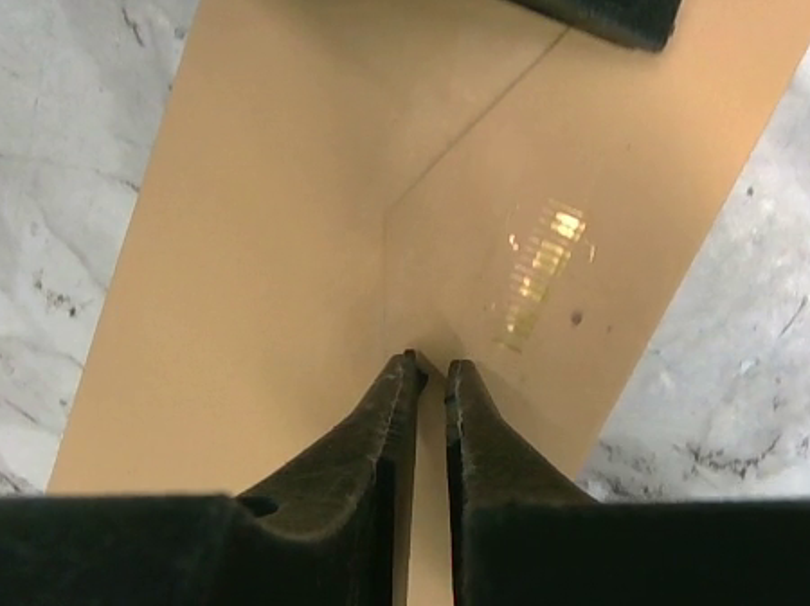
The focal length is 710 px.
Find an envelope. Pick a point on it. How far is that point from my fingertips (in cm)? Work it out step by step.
Where the fingertips would meet: at (438, 378), depth: about 14.9 cm
Envelope: at (398, 162), depth: about 14.2 cm
Forward = object depth - fingertip depth = 14.2 - 14.9 = -0.7 cm
Right of the fingertips: about -0.8 cm
Down from the fingertips: about -4.4 cm
Straight-line distance = sqrt(forward^2 + right^2 + down^2) = sqrt((-0.7)^2 + (-0.8)^2 + (-4.4)^2) = 4.5 cm
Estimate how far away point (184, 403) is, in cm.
16.1
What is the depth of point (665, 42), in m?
0.124
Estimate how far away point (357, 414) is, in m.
0.112
